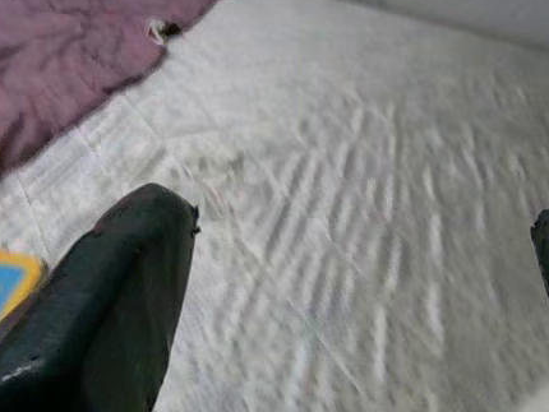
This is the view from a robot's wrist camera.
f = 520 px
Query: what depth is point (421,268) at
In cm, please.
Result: 63.3 cm
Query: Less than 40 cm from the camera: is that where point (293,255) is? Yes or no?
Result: no
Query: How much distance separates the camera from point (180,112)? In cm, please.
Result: 83.9 cm
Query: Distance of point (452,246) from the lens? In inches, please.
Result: 26.5 in
